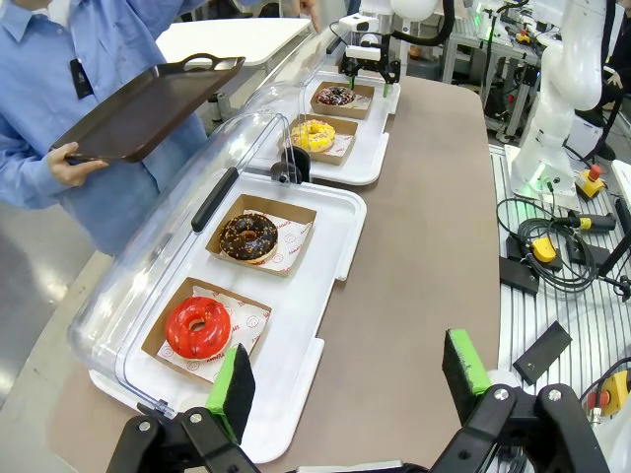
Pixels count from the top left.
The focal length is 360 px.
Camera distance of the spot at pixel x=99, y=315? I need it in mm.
300 millimetres

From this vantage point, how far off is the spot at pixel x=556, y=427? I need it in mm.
70 millimetres

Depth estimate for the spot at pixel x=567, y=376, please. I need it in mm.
549 millimetres

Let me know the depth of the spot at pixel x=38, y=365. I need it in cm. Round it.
117 centimetres

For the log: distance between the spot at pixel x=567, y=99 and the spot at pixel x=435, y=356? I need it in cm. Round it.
67 centimetres

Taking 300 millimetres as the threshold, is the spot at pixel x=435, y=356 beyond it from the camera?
yes

